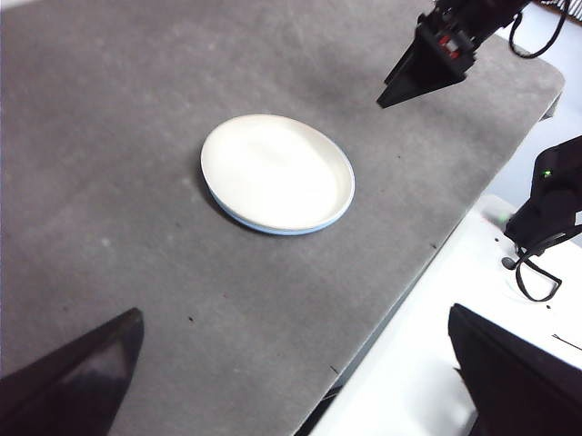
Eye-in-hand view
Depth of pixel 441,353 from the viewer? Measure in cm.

46.5 cm, roughly.

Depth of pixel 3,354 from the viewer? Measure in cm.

38.4 cm, roughly.

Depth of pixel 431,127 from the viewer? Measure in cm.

69.5 cm, roughly.

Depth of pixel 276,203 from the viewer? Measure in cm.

53.4 cm, roughly.

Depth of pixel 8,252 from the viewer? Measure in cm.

44.4 cm, roughly.

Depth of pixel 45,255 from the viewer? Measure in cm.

44.8 cm, roughly.

